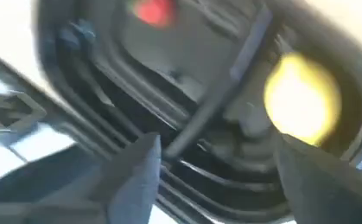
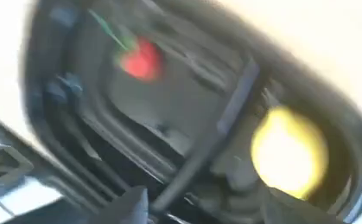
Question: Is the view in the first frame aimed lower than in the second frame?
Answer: Yes.

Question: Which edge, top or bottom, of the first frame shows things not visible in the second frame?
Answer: Bottom.

